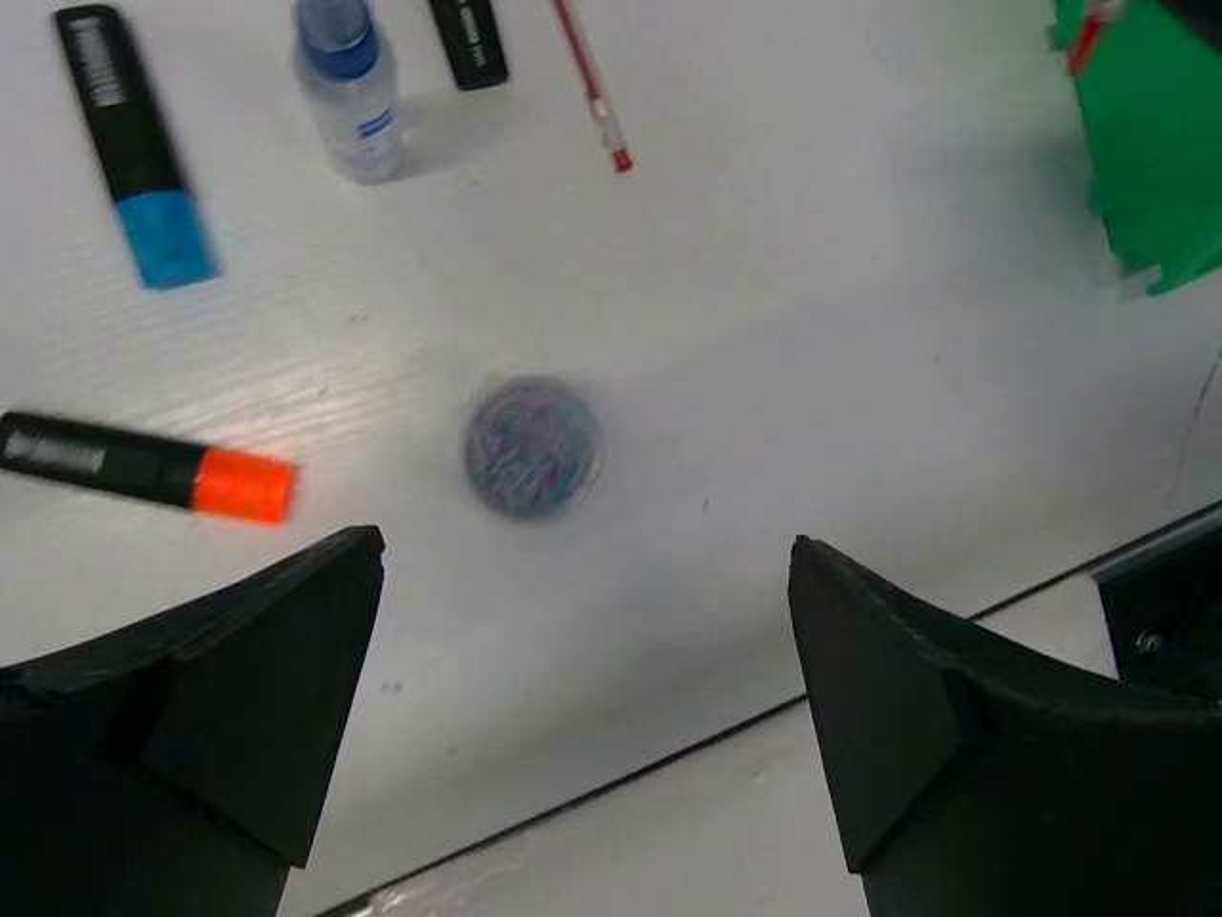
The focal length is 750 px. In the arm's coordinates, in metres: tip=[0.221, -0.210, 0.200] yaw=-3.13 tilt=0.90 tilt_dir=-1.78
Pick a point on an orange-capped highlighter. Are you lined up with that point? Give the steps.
Orange-capped highlighter: pixel (205, 478)
Spot straight below the gripper: (494, 502)
Error right in the picture ≈ -0.109 m
Error up in the picture ≈ 0.007 m
Picture right, in the arm's axes = (cos(yaw), sin(yaw)) = (cos(-3.13), sin(-3.13)) = (-1.000, -0.012)
Picture up, in the arm's axes = (-sin(yaw), cos(yaw)) = (0.012, -1.000)
Move = error right × picture right + error up × picture up = -0.109 × (-1.000, -0.012) + 0.007 × (0.012, -1.000) = (0.109, -0.006) m
Target = tip + move = (0.221, -0.210) + (0.109, -0.006) = (0.330, -0.216) m
Length of the move = √(0.109² + (-0.006)²) = 0.109 m
Lined up (within 0.02 m)? 0.109 ≥ 0.02, so no
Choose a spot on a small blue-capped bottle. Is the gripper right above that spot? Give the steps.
Small blue-capped bottle: pixel (346, 62)
Spot straight below the gripper: (494, 502)
Error right in the picture ≈ -0.051 m
Error up in the picture ≈ 0.134 m
Picture right, in the arm's axes = (cos(yaw), sin(yaw)) = (cos(-3.13), sin(-3.13)) = (-1.000, -0.012)
Picture up, in the arm's axes = (-sin(yaw), cos(yaw)) = (0.012, -1.000)
Move = error right × picture right + error up × picture up = -0.051 × (-1.000, -0.012) + 0.134 × (0.012, -1.000) = (0.053, -0.133) m
Target = tip + move = (0.221, -0.210) + (0.053, -0.133) = (0.274, -0.343) m
Length of the move = √(0.053² + (-0.133)²) = 0.143 m
Lined up (within 0.02 m)? 0.143 ≥ 0.02, so no
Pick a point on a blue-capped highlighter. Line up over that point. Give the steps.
Blue-capped highlighter: pixel (134, 148)
Spot straight below the gripper: (494, 502)
Error right in the picture ≈ -0.133 m
Error up in the picture ≈ 0.133 m
Picture right, in the arm's axes = (cos(yaw), sin(yaw)) = (cos(-3.13), sin(-3.13)) = (-1.000, -0.012)
Picture up, in the arm's axes = (-sin(yaw), cos(yaw)) = (0.012, -1.000)
Move = error right × picture right + error up × picture up = -0.133 × (-1.000, -0.012) + 0.133 × (0.012, -1.000) = (0.135, -0.131) m
Target = tip + move = (0.221, -0.210) + (0.135, -0.131) = (0.356, -0.341) m
Length of the move = √(0.135² + (-0.131)²) = 0.188 m
Lined up to begin with (within 0.02 m)? 0.188 ≥ 0.02, so no
